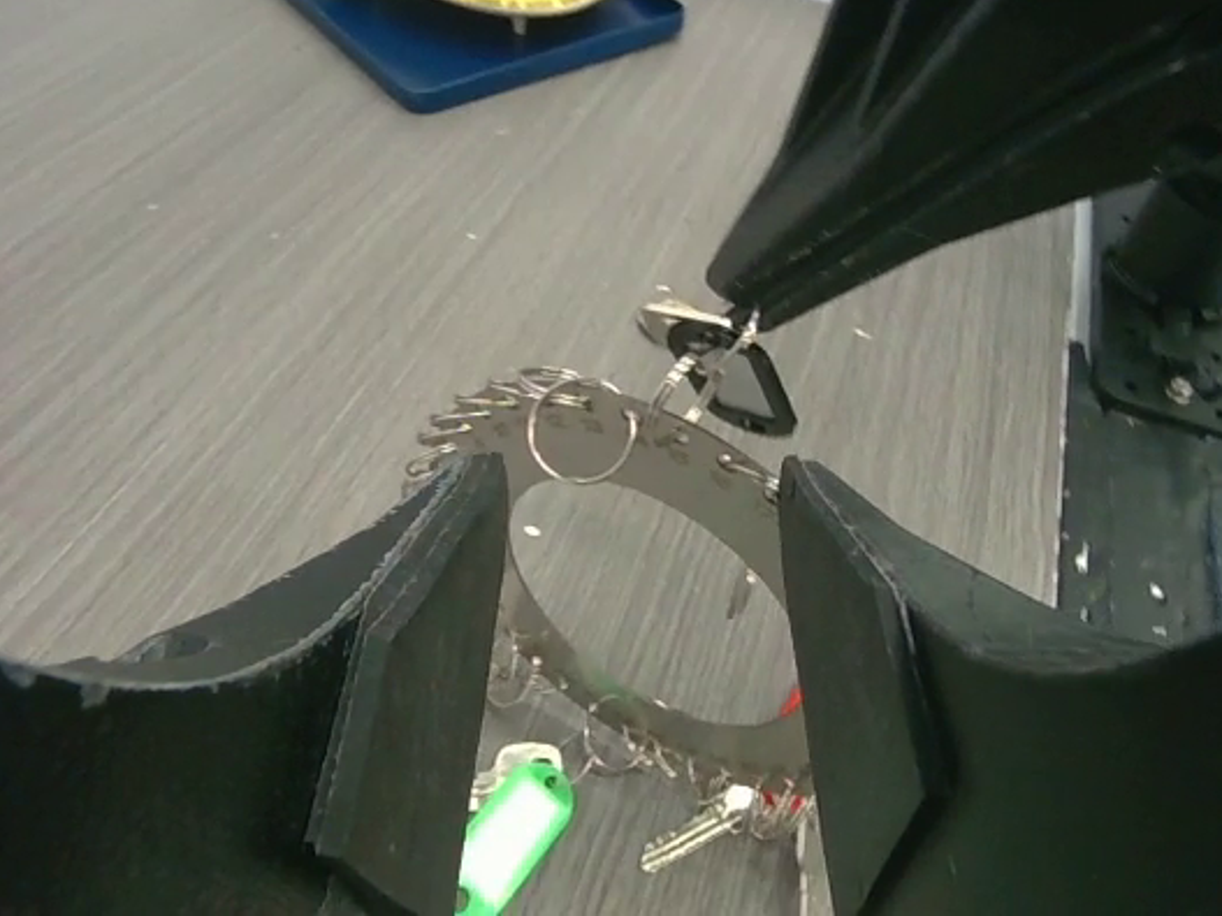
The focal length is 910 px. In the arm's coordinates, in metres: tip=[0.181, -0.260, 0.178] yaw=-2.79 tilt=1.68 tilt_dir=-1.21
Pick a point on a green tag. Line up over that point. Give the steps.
Green tag: pixel (525, 817)
Where the gripper would land: (606, 830)
Gap right in the picture ~ -0.024 m
Gap up in the picture ~ 0.001 m
Picture right, in the arm's axes = (cos(yaw), sin(yaw)) = (cos(-2.79), sin(-2.79)) = (-0.939, -0.344)
Picture up, in the arm's axes = (-sin(yaw), cos(yaw)) = (0.344, -0.939)
Move = gap right * picture right + gap up * picture up = -0.024 * (-0.939, -0.344) + 0.001 * (0.344, -0.939) = (0.023, 0.007) m
New position = tip + move = (0.181, -0.260) + (0.023, 0.007) = (0.204, -0.253) m
Length of the move = sqrt(0.023**2 + 0.007**2) = 0.024 m
Lined up before moving (within 0.02 m)? 0.024 >= 0.02, so no
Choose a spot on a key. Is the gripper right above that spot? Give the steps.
Key: pixel (724, 812)
Where the gripper would land: (606, 830)
Gap right in the picture ~ 0.034 m
Gap up in the picture ~ 0.006 m
Picture right, in the arm's axes = (cos(yaw), sin(yaw)) = (cos(-2.79), sin(-2.79)) = (-0.939, -0.344)
Picture up, in the arm's axes = (-sin(yaw), cos(yaw)) = (0.344, -0.939)
Move = gap right * picture right + gap up * picture up = 0.034 * (-0.939, -0.344) + 0.006 * (0.344, -0.939) = (-0.030, -0.017) m
New position = tip + move = (0.181, -0.260) + (-0.030, -0.017) = (0.151, -0.277) m
Length of the move = sqrt((-0.030)**2 + (-0.017)**2) = 0.034 m
Lined up (within 0.02 m)? 0.034 >= 0.02, so no
